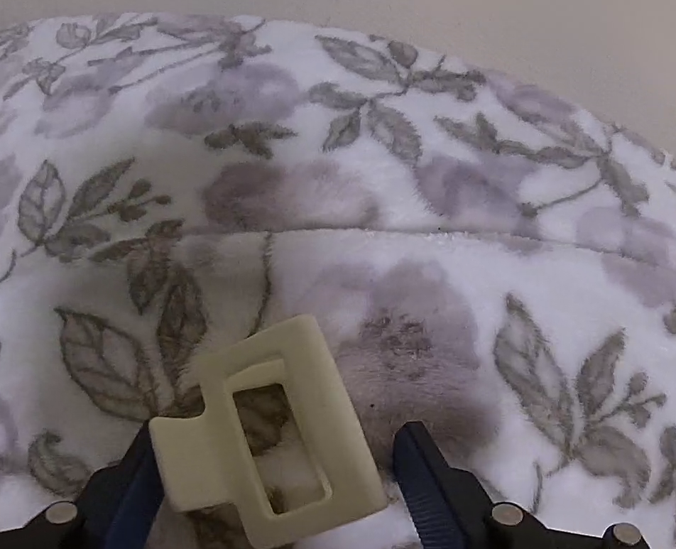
Is the spot at pixel (471, 15) at a shallower depth than the spot at pixel (495, 323)? (yes/no)
No.

How far away does the spot at pixel (275, 150) sit from the point where this was shot? No need to be exact.
18 cm.

Need to know the nearer one: the spot at pixel (327, 9) or the spot at pixel (524, 449).
The spot at pixel (524, 449).

